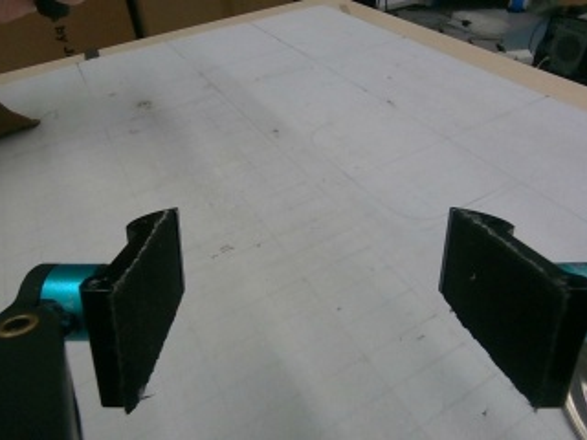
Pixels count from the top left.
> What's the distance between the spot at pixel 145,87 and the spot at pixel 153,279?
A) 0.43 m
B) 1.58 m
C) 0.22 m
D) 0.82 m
A)
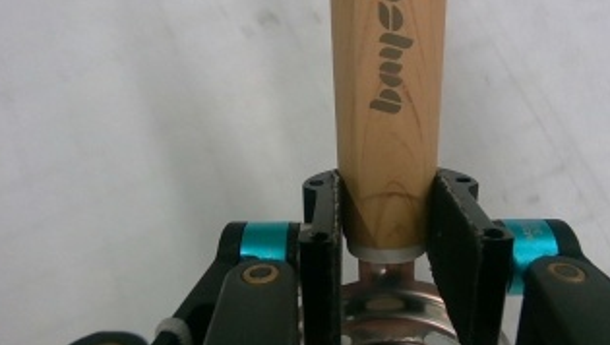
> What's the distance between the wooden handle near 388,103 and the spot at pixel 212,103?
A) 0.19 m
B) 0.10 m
B)
